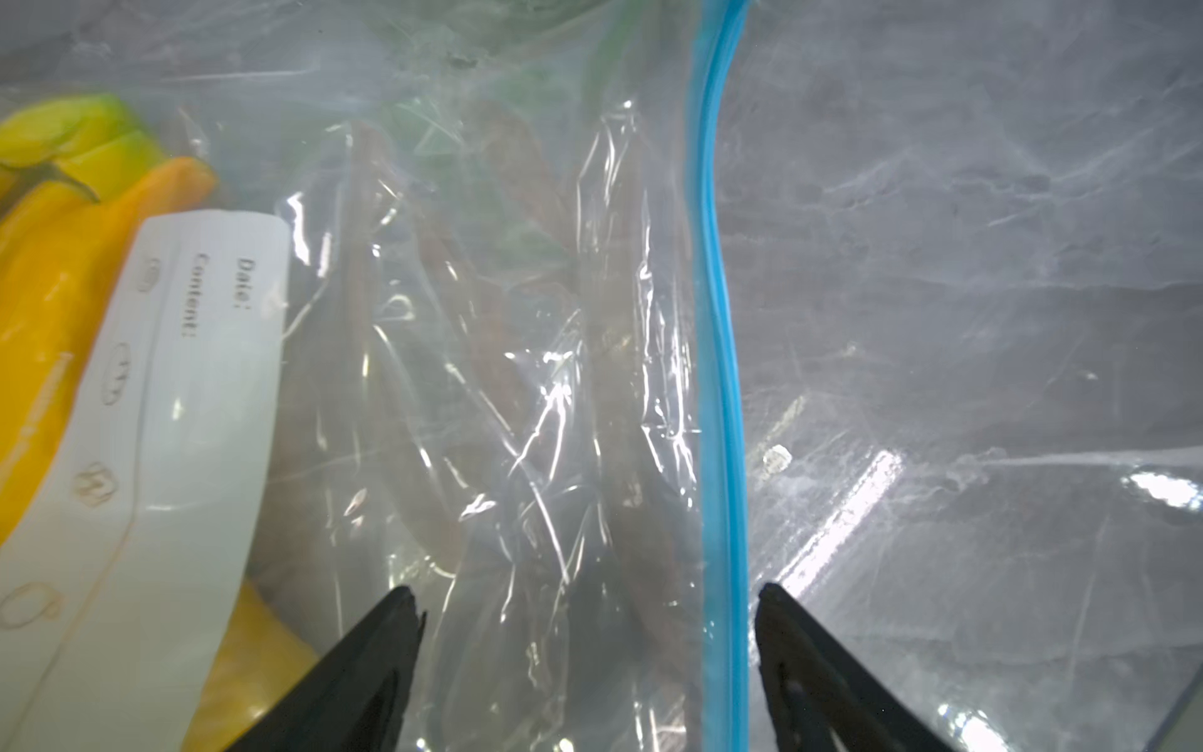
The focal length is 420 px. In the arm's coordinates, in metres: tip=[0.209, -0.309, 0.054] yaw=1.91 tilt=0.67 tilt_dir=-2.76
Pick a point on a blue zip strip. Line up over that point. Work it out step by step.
Blue zip strip: at (715, 364)
Where the gripper would land: (594, 565)
Error right in the image ≈ 0.041 m
Error up in the image ≈ 0.060 m
Image right, in the arm's axes = (cos(yaw), sin(yaw)) = (cos(1.91), sin(1.91)) = (-0.333, 0.943)
Image up, in the arm's axes = (-sin(yaw), cos(yaw)) = (-0.943, -0.333)
Move = error right × image right + error up × image up = 0.041 × (-0.333, 0.943) + 0.060 × (-0.943, -0.333) = (-0.070, 0.019) m
New position = tip + move = (0.209, -0.309) + (-0.070, 0.019) = (0.139, -0.290) m
Distance to move = √((-0.070)² + 0.019²) = 0.073 m
Lined up before the move (within 0.02 m)? 0.073 ≥ 0.02, so no
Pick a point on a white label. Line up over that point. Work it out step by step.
White label: at (169, 417)
Where the gripper would land: (594, 565)
Error right in the image ≈ -0.106 m
Error up in the image ≈ 0.040 m
Image right, in the arm's axes = (cos(yaw), sin(yaw)) = (cos(1.91), sin(1.91)) = (-0.333, 0.943)
Image up, in the arm's axes = (-sin(yaw), cos(yaw)) = (-0.943, -0.333)
Move = error right × image right + error up × image up = -0.106 × (-0.333, 0.943) + 0.040 × (-0.943, -0.333) = (-0.002, -0.113) m
New position = tip + move = (0.209, -0.309) + (-0.002, -0.113) = (0.207, -0.422) m
Distance to move = √((-0.002)² + (-0.113)²) = 0.113 m
Lined up before the move (within 0.02 m)? 0.113 ≥ 0.02, so no
